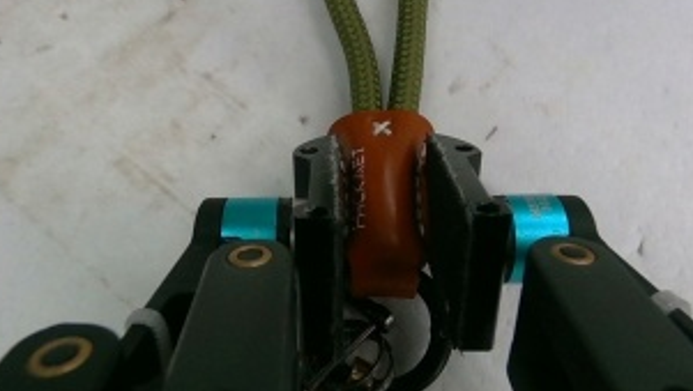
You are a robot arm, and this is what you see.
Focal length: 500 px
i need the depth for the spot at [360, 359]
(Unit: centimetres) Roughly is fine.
Somewhere near 10 cm.
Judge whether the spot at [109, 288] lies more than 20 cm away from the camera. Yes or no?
No
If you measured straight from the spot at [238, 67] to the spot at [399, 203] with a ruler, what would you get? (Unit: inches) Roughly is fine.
My estimate is 2 in.
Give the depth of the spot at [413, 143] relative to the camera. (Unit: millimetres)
The spot at [413, 143] sits about 97 mm away.
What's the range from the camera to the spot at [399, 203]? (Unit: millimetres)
The depth is 91 mm.
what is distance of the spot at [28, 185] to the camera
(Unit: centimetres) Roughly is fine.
I'd estimate 11 cm.
